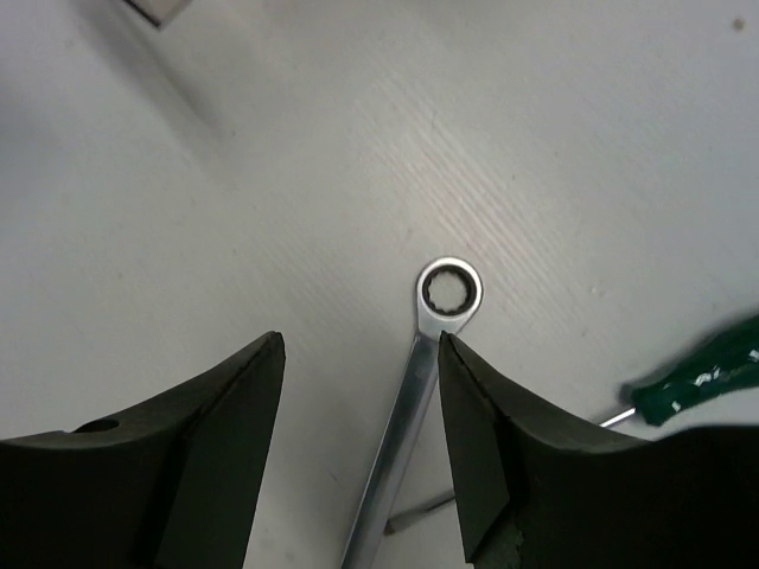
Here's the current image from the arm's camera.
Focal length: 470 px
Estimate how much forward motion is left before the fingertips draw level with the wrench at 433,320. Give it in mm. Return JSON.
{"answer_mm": 67}
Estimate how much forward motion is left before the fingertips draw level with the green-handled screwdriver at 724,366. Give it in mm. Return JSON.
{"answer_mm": 32}
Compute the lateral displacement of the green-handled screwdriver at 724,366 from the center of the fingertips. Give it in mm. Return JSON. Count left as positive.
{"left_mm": -172}
